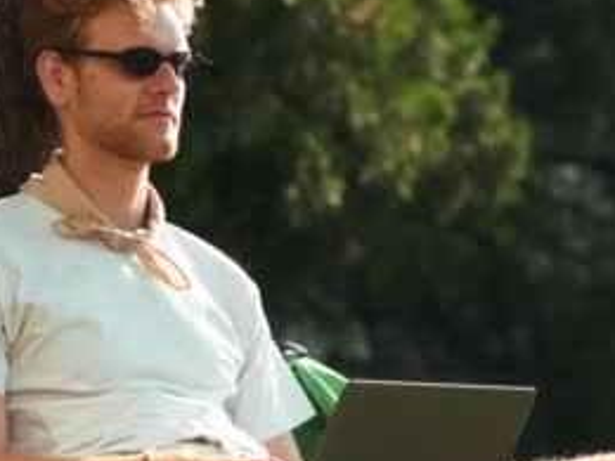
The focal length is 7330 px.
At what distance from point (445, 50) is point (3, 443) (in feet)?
76.6

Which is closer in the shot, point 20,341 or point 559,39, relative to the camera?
point 20,341

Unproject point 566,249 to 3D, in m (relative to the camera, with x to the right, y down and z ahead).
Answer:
(1.57, 0.11, 44.45)

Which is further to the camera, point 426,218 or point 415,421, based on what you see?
point 426,218

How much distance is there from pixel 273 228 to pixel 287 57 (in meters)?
2.36

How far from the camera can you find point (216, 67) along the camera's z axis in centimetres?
3569

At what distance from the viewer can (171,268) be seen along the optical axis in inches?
609

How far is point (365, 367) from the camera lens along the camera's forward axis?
44.1 metres

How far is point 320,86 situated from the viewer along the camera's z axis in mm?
36071

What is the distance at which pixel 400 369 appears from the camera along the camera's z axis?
4450cm

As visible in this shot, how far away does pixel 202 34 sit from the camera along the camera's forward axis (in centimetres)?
3441

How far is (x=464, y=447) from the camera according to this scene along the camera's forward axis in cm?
1502

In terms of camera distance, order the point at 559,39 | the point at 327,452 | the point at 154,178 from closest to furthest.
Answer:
the point at 327,452 → the point at 154,178 → the point at 559,39

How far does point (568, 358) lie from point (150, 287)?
1127 inches

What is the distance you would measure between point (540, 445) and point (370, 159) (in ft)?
25.6

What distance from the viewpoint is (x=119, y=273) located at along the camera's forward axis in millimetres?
15239

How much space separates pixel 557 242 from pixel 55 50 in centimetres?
2895

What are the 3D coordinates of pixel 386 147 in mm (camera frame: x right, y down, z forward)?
(394, -412, 36509)

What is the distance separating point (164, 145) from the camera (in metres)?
15.3

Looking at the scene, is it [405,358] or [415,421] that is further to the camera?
[405,358]

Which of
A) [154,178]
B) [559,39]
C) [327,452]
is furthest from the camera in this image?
[559,39]

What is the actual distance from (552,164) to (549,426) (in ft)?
5.37

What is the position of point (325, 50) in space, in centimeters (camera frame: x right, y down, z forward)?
(9, -88, 3604)
